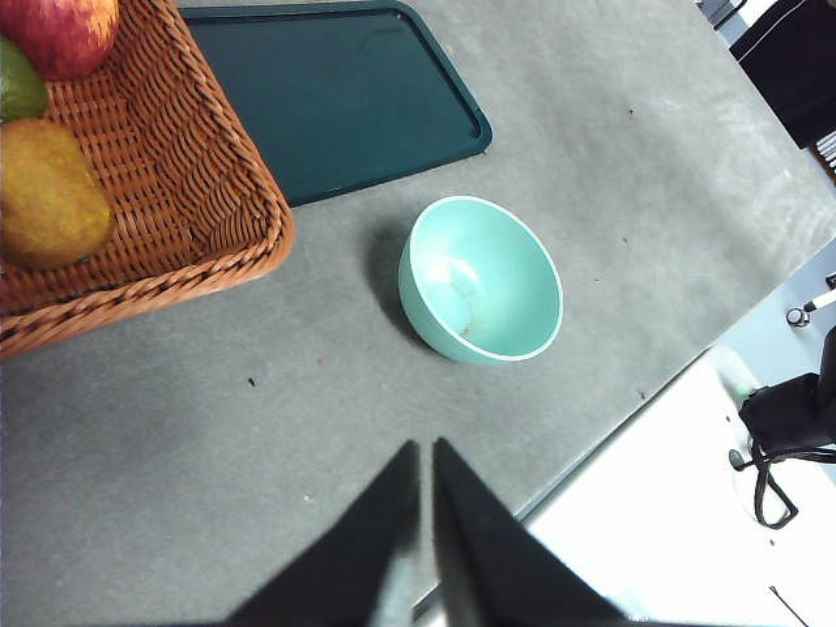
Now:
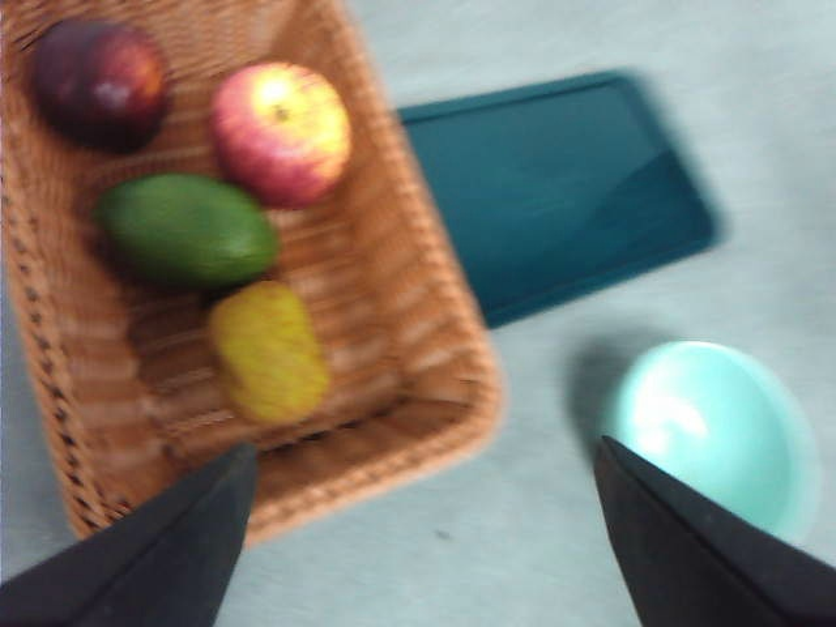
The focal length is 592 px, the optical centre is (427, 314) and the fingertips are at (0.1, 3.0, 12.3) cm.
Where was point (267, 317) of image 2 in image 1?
[36, 145]
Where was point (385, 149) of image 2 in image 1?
[157, 13]
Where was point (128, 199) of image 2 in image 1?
out of view
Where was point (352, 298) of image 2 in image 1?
[135, 168]
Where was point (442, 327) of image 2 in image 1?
[228, 174]
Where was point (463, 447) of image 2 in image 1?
[256, 268]
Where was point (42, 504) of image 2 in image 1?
out of view
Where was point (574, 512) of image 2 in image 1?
[376, 357]
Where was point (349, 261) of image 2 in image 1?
[130, 135]
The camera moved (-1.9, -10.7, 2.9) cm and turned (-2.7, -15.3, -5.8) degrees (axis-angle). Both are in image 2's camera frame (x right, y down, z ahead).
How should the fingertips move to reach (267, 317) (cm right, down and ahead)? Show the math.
In image 1: (36, 145)
Lens distortion: small
Corrected for the turn = (36, 145) rotated by (2.7, 15.3, 5.8) degrees = (246, 109)
Shift in y = 109 − 317 = -208 px
Pixels from centre = 109 − 314 = -205 px
Depth = (focal length × move down − pixels from centre × move ahead) / shift = (592 × (-10.7) − (-205) × 2.9) / (-208) = (-6334.4 − (-594.5)) / (-208) = -5739.9 / (-208) = 27.6 cm
Right of the camera = (x − centre x) × depth / focal length = (267 − 427) × 27.6 / 592 = -7.5 cm
Down from the camera = (y − centre y) × depth / focal length = (317 − 314) × 27.6 / 592 = 0.1 cm
From the fingertips = (right, down, depth) − fingertips = (-7.5, 0.1, 27.6) − (0.1, 3.0, 12.3) = (-7.6, -2.9, 15.3) cm
Between the fingers? no
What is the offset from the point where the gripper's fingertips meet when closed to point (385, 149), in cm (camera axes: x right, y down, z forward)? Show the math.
In image 1: (157, 13)
Lens distortion: small
Corrected for the turn = (157, 13) rotated by (2.7, 15.3, 5.8) degrees = (357, -16)
Shift in y = -16 − 149 = -165 px
Pixels from centre = -16 − 314 = -330 px
Depth = (focal length × move down − pixels from centre × move ahead) / shift = (592 × (-10.7) − (-330) × 2.9) / (-165) = (-6334.4 − (-957)) / (-165) = -5377.4 / (-165) = 32.6 cm
Right of the camera = (x − centre x) × depth / focal length = (385 − 427) × 32.6 / 592 = -2.3 cm
Down from the camera = (y − centre y) × depth / focal length = (149 − 314) × 32.6 / 592 = -9.1 cm
From the fingertips = (right, down, depth) − fingertips = (-2.3, -9.1, 32.6) − (0.1, 3.0, 12.3) = (-2.4, -12.1, 20.3) cm
Between the fingers? no
